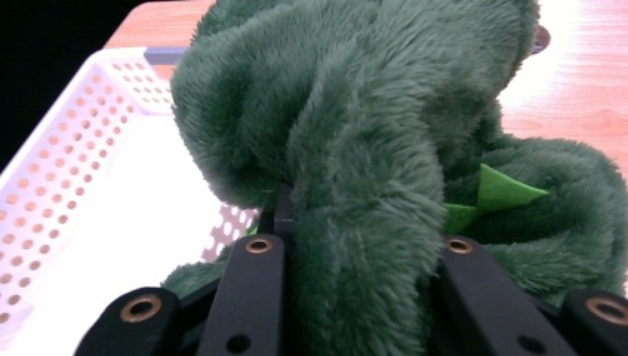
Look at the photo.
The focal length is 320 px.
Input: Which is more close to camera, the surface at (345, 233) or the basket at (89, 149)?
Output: Closer: the surface at (345, 233)
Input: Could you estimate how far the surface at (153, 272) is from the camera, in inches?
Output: It's 11.0 inches away.
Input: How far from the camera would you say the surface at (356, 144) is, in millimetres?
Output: 71 millimetres from the camera.
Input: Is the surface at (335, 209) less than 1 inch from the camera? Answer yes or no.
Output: No
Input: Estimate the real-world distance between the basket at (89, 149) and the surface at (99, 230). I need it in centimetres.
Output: Close to 8.2 centimetres.
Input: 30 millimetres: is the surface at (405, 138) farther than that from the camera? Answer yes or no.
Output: Yes
